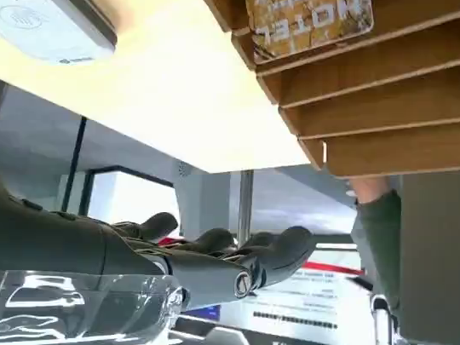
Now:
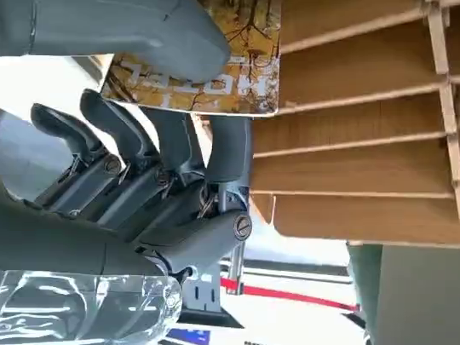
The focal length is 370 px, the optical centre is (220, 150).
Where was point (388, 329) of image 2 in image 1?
[416, 267]
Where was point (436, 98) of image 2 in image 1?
out of view
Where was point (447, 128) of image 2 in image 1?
out of view
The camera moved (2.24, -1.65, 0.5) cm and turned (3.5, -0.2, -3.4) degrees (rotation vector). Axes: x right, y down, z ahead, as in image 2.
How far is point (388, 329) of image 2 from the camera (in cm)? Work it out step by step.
In image 1: (416, 267)
Lens distortion: small
Corrected for the turn = (416, 267) rotated by (-3.5, 0.2, 3.4) degrees = (414, 304)
Disparity in x = 414 - 388 = 26 px
Pixels from centre = 414 - 220 = 194 px
Depth = (focal length * move right - pixels from centre * move ahead) / disparity = (370 * 2.24 - 194 * 0.5) / 26 = (828.8 - 97) / 26 = 731.8 / 26 = 28.1 cm
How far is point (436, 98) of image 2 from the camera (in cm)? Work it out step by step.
In image 1: out of view, so can't triangulate
Depth ~ 14.8 cm
